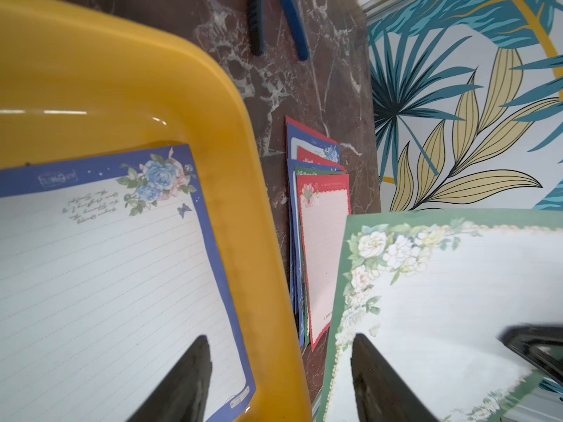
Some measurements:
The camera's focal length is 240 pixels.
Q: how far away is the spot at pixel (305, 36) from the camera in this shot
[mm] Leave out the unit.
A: 383
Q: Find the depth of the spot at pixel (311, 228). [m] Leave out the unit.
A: 0.375
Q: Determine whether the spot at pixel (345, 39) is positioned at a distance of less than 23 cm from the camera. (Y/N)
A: N.
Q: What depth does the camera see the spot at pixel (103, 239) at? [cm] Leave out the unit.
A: 15.6
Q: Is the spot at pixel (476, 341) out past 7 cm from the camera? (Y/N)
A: Y.
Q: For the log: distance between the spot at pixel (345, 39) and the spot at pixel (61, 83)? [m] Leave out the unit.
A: 0.544
